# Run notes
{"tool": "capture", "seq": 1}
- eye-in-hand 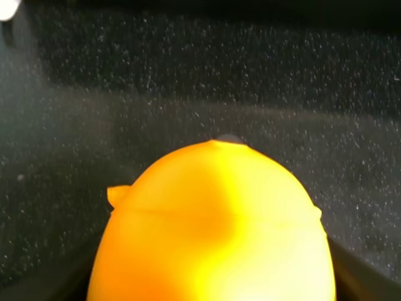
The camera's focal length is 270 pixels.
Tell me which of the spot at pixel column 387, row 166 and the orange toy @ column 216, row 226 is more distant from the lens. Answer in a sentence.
The spot at pixel column 387, row 166 lies farther out.
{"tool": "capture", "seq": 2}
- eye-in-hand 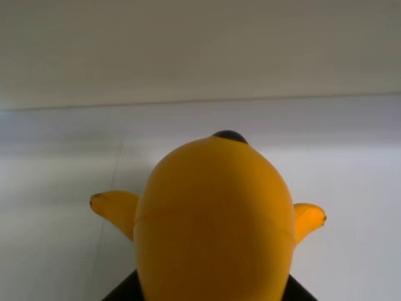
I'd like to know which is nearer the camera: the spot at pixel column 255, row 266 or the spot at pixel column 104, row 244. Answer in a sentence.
The spot at pixel column 255, row 266 is closer to the camera.
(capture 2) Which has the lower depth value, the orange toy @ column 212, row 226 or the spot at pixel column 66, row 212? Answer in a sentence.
It looks like the orange toy @ column 212, row 226 is nearer.
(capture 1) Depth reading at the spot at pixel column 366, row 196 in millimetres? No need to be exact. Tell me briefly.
Approximately 191 mm.
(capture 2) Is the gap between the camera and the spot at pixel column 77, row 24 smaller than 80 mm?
no
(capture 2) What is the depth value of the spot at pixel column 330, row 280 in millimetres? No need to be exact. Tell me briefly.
Somewhere near 165 mm.
